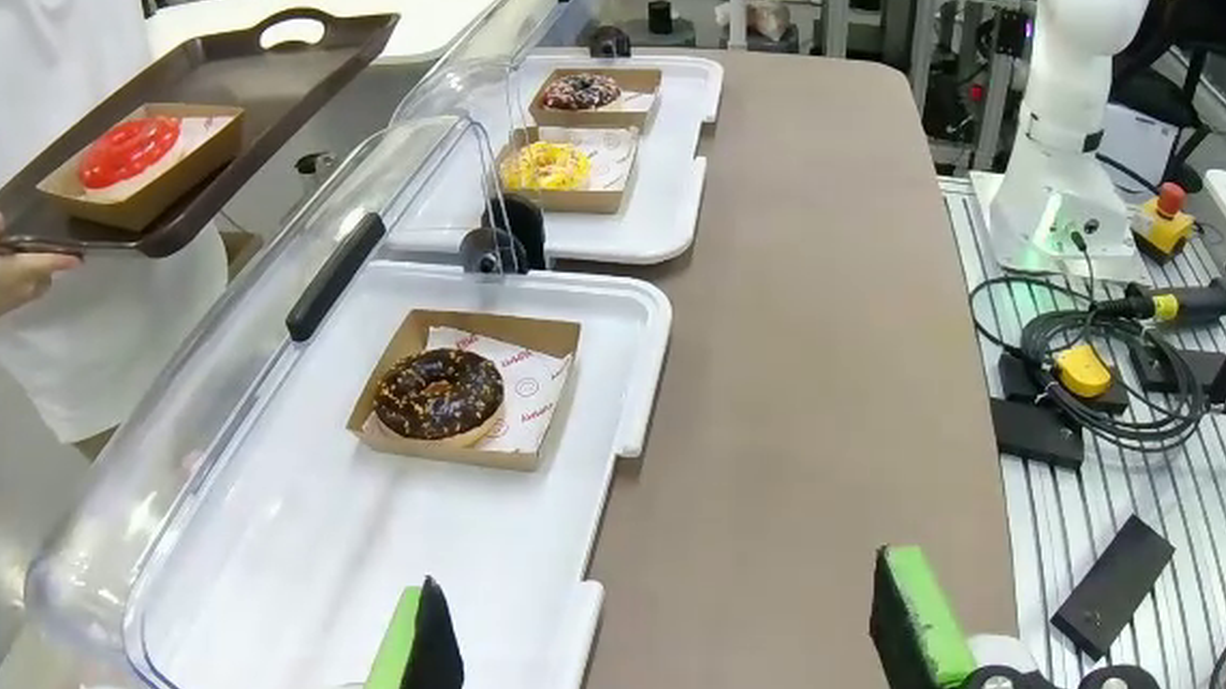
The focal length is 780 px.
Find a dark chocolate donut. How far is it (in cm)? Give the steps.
Location: (439, 393)
Opposite edges: (376, 393), (503, 393)
Size in the image = 503 - 376 = 127 px
Real size: about 8.9 cm
Depth = focal length * real size / size in the image = 780 * 8.9 / 127 = 54.7 cm
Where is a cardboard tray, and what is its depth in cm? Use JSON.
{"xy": [544, 335], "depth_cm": 58.9}
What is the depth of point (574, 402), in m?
0.559
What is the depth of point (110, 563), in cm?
27.9
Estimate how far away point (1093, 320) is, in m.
0.787
